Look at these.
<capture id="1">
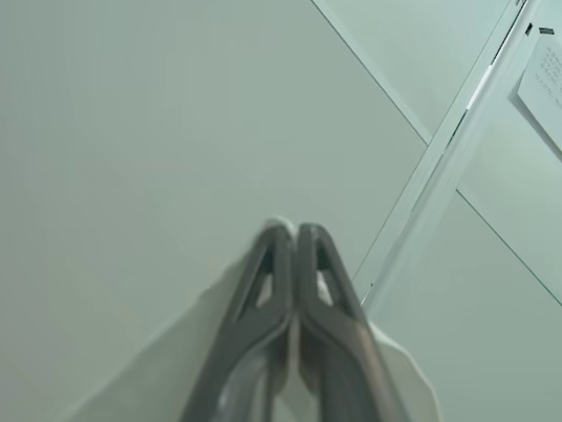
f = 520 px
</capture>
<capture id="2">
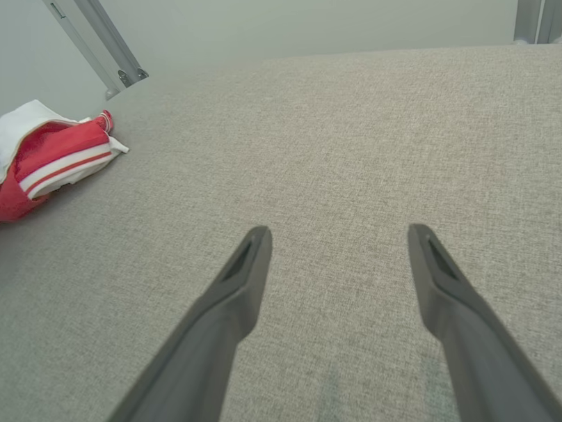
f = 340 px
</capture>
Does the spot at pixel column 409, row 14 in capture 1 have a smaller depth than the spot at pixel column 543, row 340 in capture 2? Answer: No
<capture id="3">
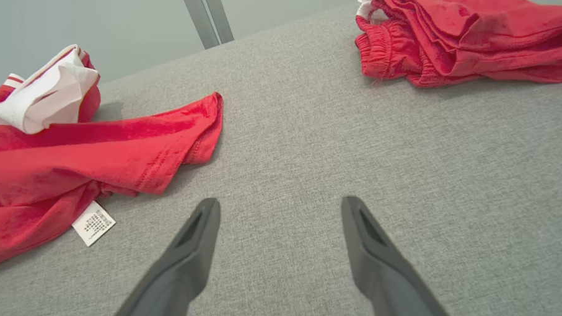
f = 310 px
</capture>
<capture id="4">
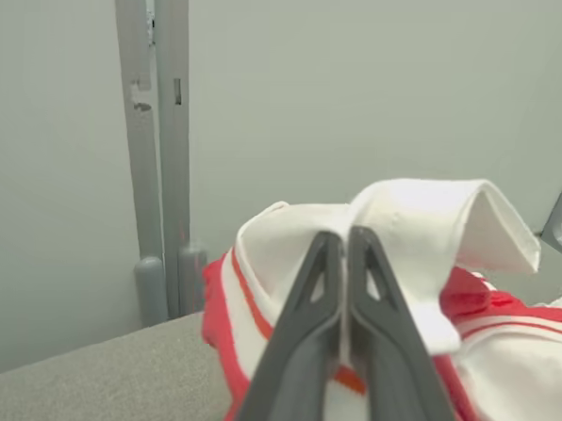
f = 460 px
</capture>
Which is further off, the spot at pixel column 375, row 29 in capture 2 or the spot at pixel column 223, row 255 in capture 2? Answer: The spot at pixel column 375, row 29 in capture 2
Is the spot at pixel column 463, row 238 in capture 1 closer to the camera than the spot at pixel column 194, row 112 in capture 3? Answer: No
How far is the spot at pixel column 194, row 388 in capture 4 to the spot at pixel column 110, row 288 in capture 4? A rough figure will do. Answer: Roughly 14 in
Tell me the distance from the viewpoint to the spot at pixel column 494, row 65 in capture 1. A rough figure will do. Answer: Roughly 32 in
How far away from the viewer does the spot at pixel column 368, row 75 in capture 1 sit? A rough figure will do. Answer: Roughly 27 in
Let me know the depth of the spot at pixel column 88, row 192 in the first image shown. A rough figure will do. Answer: Roughly 18 in
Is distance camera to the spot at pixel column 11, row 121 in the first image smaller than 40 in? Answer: Yes
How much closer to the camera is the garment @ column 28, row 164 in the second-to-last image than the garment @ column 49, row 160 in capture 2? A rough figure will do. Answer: 5 in
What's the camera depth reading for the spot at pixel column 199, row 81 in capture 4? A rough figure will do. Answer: Roughly 23 in
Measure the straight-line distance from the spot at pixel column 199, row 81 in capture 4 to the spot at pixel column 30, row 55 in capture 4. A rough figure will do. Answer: Roughly 7 in
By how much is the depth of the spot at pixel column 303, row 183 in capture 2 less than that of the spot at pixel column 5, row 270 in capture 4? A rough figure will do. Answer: 14 in
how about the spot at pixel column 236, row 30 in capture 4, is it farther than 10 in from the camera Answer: Yes
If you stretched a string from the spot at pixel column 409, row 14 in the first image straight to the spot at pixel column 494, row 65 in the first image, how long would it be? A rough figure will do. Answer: Roughly 7 in
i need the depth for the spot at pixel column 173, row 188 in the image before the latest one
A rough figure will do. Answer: Roughly 9 in
